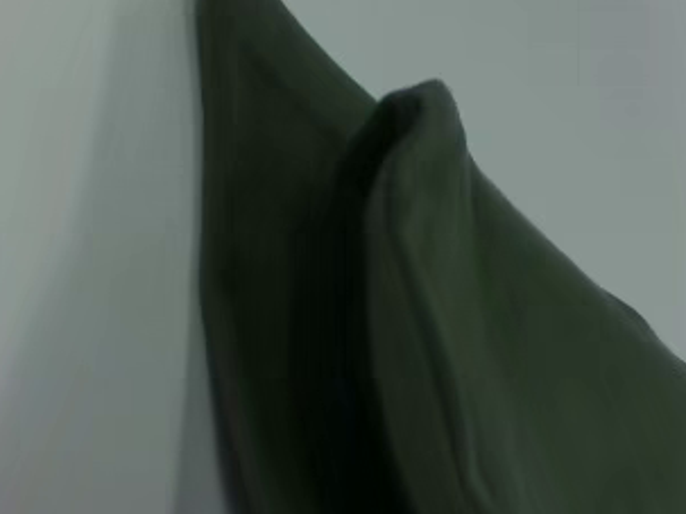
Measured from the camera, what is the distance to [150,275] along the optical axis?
24.8 cm

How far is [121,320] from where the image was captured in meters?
0.236

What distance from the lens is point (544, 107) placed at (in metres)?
0.459

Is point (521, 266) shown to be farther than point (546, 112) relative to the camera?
No

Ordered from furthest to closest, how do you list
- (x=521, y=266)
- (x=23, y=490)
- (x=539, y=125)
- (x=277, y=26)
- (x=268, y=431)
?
(x=539, y=125)
(x=521, y=266)
(x=277, y=26)
(x=268, y=431)
(x=23, y=490)

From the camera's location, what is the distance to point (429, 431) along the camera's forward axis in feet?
0.900

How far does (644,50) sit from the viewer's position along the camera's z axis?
0.586 m

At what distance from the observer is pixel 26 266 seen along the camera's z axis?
0.221m

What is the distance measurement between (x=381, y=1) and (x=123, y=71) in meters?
0.134

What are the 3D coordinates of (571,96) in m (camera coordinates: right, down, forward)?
(0.079, -0.056, 0.486)

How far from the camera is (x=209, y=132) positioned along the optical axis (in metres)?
0.283

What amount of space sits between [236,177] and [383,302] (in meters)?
0.040

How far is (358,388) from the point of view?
0.280 metres

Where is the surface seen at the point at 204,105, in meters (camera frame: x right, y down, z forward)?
(-0.029, -0.032, 0.287)

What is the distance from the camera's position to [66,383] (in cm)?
21.8

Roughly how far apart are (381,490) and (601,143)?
250mm

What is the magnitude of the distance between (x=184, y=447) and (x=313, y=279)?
0.064 metres

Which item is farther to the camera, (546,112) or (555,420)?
(546,112)

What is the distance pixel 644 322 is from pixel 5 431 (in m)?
0.281

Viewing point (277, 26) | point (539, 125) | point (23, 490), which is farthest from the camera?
point (539, 125)

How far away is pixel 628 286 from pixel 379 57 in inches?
5.28

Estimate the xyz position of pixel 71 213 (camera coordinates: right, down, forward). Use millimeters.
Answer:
(-47, -7, 236)

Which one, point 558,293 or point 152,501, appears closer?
point 152,501
